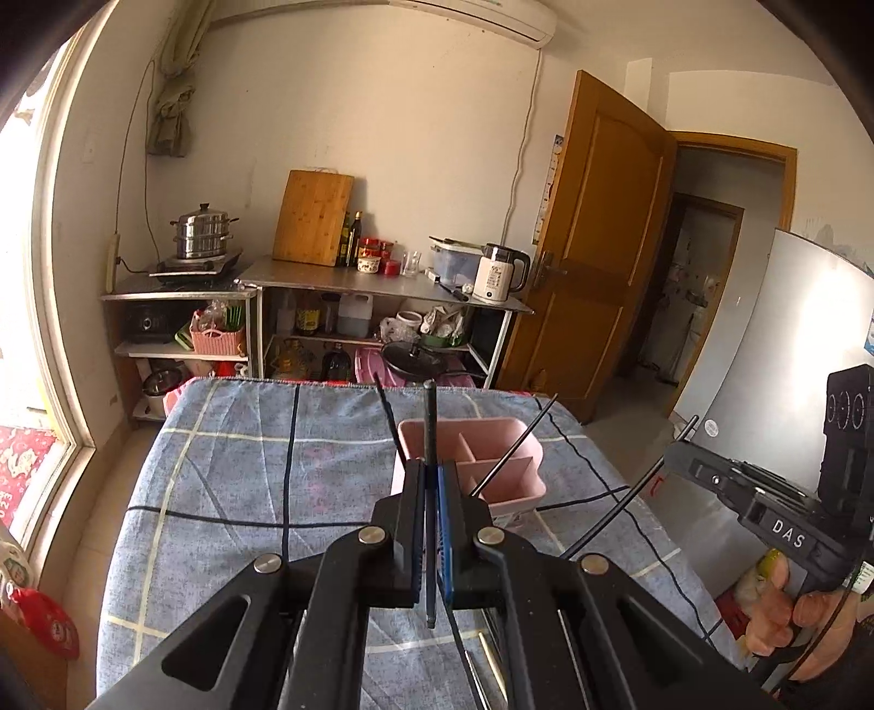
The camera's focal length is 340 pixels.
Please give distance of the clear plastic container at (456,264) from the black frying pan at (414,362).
48.9 centimeters.
